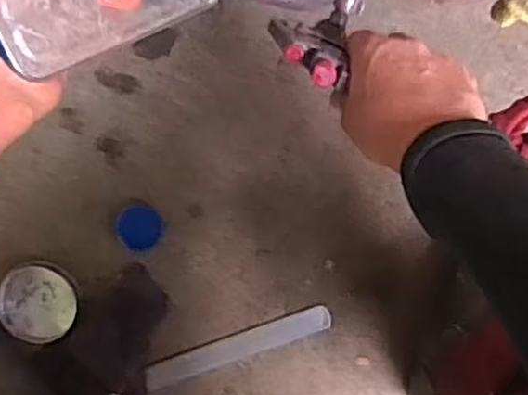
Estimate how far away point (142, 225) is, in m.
0.631
